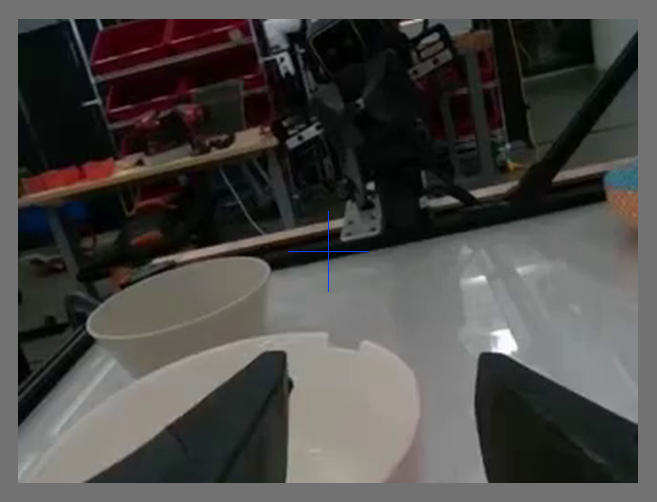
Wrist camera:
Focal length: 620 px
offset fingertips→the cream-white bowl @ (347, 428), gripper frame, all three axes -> It's 0.8 cm to the left, 14.2 cm down and 19.9 cm forward.
